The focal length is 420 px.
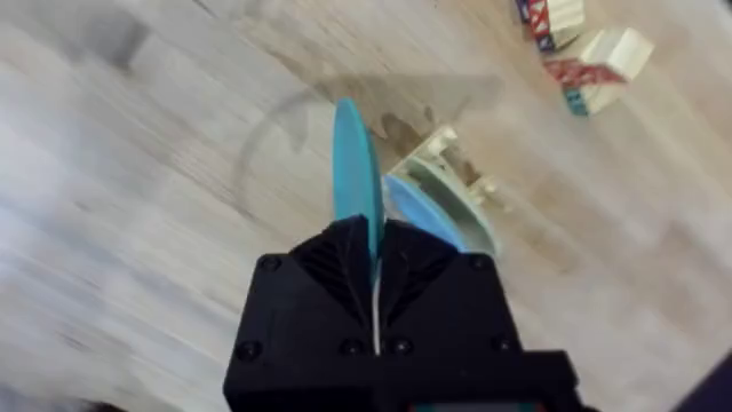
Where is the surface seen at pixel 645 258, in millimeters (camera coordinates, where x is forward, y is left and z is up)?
(479, -314, -67)

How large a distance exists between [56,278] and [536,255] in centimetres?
48.1

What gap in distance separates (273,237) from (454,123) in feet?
0.686

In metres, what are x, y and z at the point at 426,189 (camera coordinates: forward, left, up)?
(0.327, -0.043, 0.008)

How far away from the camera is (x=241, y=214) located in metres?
0.401

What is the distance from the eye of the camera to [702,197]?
1.538ft

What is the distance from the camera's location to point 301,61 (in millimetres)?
375

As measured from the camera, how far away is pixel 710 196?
1.542 feet

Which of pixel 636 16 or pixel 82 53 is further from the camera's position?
pixel 636 16

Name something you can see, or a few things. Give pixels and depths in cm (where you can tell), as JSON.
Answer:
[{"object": "rack", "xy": [583, 47], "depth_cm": 35.5}, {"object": "blue plate", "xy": [440, 215], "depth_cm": 30.9}, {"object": "teal plate", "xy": [357, 172]}]

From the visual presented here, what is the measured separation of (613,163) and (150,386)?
1.762 feet

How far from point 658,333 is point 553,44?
379mm

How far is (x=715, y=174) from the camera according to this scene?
46.4 cm

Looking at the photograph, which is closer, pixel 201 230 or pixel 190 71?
pixel 190 71

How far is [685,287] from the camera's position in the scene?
0.497 m

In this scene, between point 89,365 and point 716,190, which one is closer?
point 89,365

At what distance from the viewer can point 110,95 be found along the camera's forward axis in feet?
1.185

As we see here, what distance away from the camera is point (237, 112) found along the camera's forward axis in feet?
1.242
